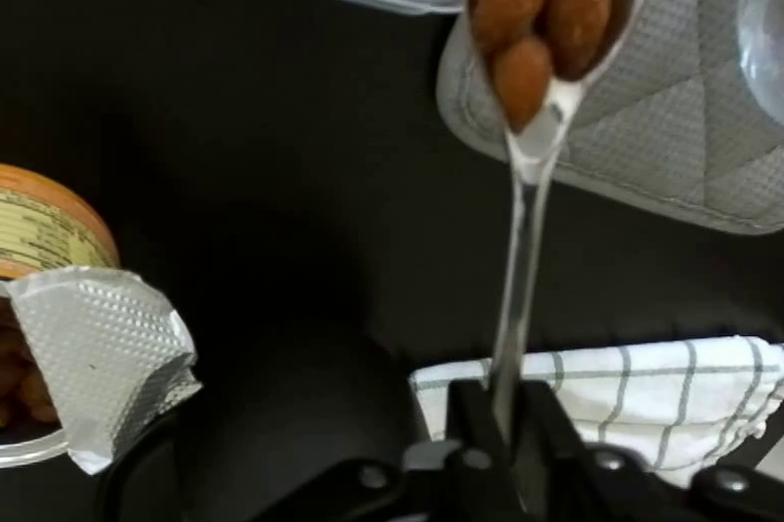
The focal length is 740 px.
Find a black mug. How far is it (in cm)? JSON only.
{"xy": [302, 408], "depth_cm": 26.4}
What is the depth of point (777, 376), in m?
0.397
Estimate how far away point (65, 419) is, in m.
0.233
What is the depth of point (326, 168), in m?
0.272
